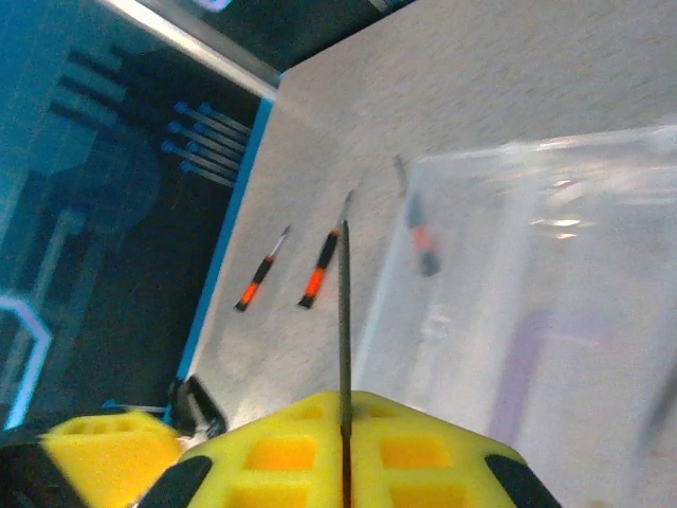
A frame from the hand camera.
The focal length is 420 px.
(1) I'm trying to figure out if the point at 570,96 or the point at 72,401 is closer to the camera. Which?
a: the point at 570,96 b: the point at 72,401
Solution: a
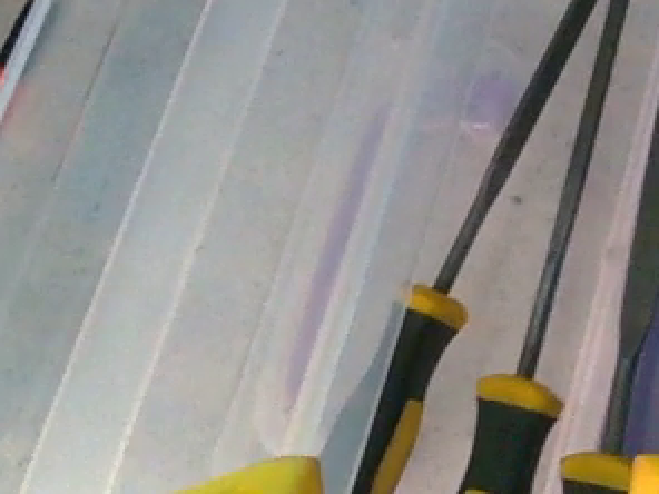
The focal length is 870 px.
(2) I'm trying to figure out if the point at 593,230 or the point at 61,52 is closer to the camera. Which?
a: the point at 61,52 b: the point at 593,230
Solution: b
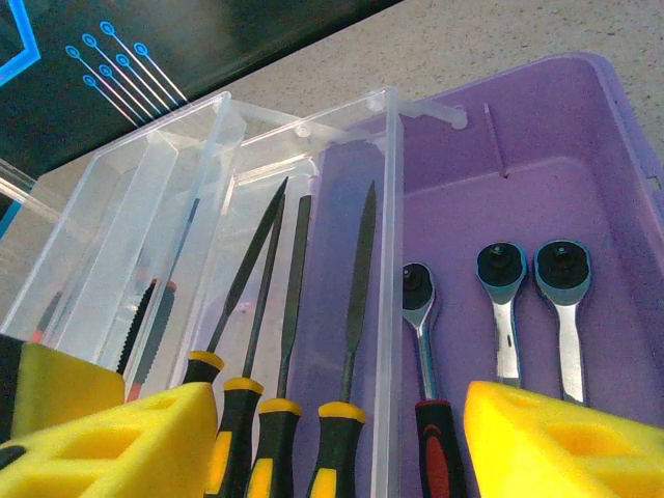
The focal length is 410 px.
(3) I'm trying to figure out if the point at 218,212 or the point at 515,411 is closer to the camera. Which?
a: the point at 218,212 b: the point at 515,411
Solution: b
